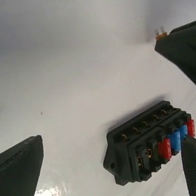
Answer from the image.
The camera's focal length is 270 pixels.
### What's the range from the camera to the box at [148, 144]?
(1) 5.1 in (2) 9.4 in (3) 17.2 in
(2) 9.4 in

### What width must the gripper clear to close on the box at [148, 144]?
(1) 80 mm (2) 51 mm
(2) 51 mm

